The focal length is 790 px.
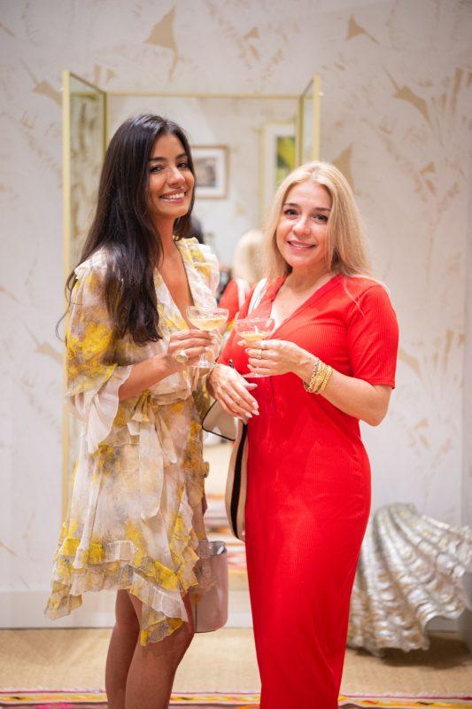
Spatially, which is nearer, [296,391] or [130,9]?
[296,391]

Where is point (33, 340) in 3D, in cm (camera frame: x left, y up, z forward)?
(100, 7, 390)

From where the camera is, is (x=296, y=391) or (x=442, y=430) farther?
(x=442, y=430)

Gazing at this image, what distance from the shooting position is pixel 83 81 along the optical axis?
11.6 feet

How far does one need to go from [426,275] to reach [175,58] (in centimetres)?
159

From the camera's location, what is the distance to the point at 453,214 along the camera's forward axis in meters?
3.86

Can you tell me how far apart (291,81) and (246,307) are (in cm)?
170

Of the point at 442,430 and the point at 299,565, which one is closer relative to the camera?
the point at 299,565

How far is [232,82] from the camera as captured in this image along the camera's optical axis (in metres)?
3.77

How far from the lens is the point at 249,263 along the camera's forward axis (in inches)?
146

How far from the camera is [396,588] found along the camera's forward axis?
3506 mm

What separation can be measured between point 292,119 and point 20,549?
8.19ft

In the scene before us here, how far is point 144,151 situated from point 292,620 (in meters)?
1.39

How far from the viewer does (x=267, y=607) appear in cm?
229

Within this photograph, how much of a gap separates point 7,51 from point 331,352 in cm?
244

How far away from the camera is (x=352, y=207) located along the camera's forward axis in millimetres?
2348

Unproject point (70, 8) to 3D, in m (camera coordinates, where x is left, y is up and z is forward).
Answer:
(0.77, 1.62, 3.71)

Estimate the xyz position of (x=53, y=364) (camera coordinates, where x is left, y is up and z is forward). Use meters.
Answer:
(0.90, -0.05, 3.91)

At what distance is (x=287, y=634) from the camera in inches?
87.8

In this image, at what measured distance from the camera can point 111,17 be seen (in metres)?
3.71

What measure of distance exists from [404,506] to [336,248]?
1896 millimetres
